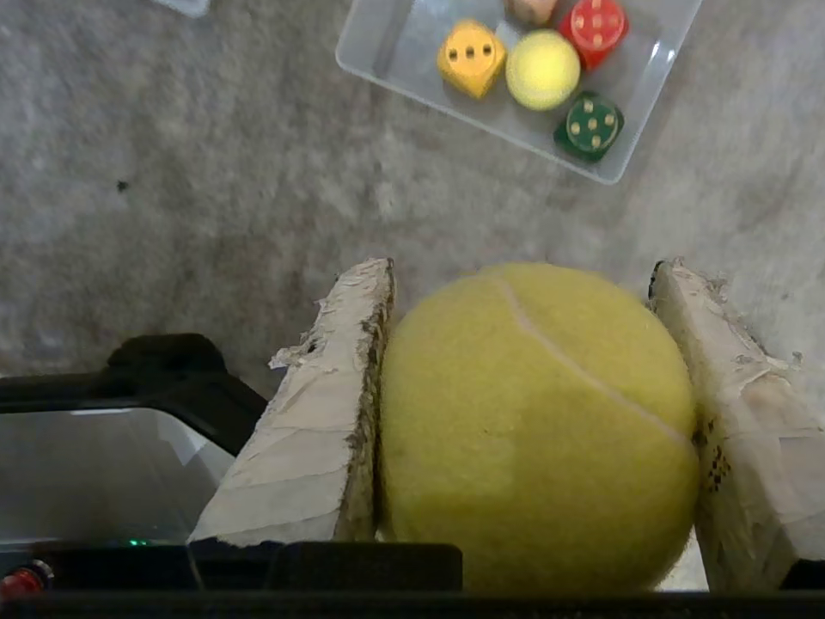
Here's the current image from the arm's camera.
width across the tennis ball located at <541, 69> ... 6.5 centimetres.
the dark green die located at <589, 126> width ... 4.7 centimetres.
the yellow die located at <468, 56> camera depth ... 47.6 centimetres.
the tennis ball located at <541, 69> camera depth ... 47.0 centimetres.
